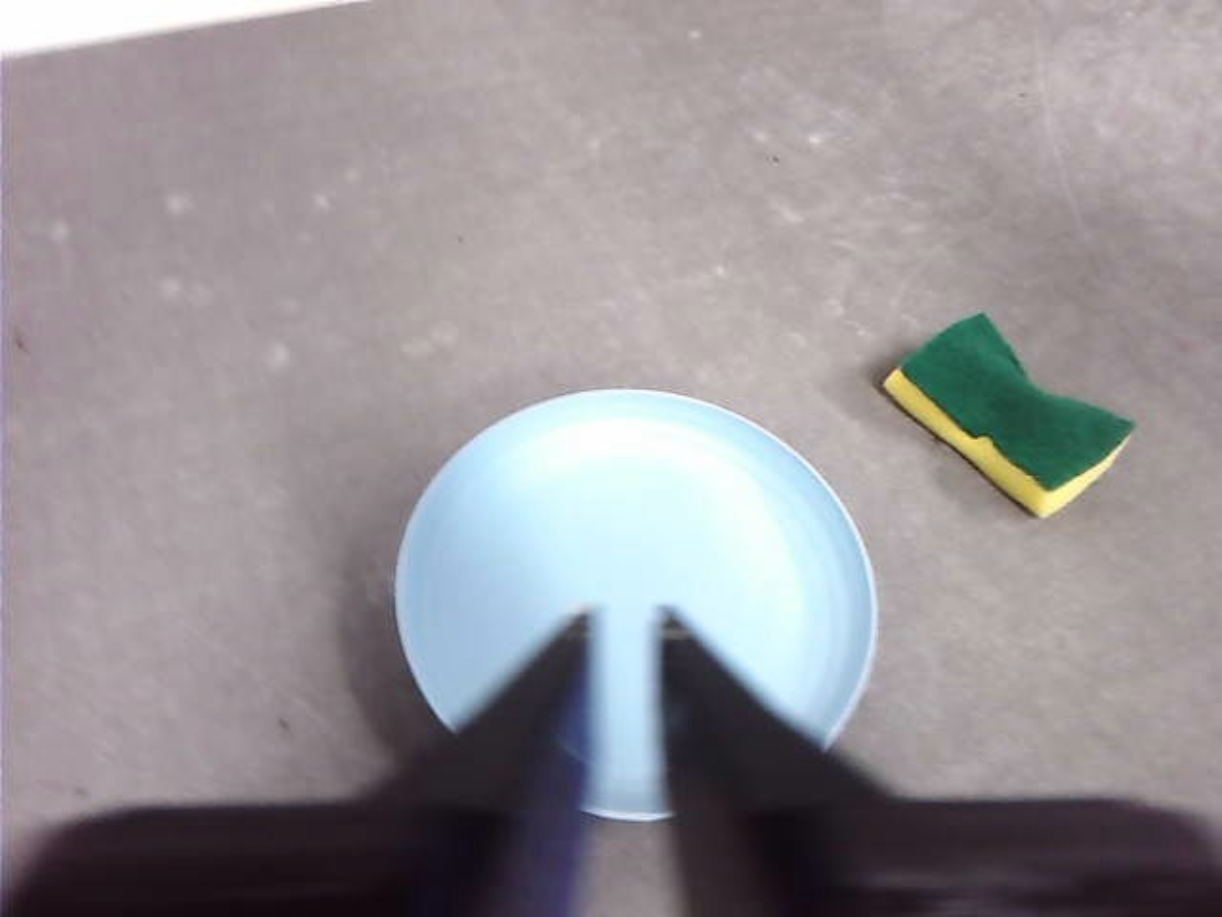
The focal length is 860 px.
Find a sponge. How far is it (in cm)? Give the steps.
Pixel: (1009, 413)
Edges: (919, 346), (1096, 479)
Apparent span = sqrt((1096 - 919)^2 + (479 - 346)^2) = 221 px
True span ≈ 10.4 cm
Depth = focal length * true span / apparent span = 860 * 10.4 / 221 = 40.5 cm
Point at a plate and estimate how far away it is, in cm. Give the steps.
Pixel: (636, 574)
Edges: (421, 691), (841, 502)
Apparent span = sqrt((841 - 421)^2 + (691 - 502)^2) = 461 px
True span ≈ 20.0 cm
Depth = focal length * true span / apparent span = 860 * 20.0 / 461 = 37.3 cm
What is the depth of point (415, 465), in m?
0.420
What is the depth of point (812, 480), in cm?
40.3
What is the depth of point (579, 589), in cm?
38.2
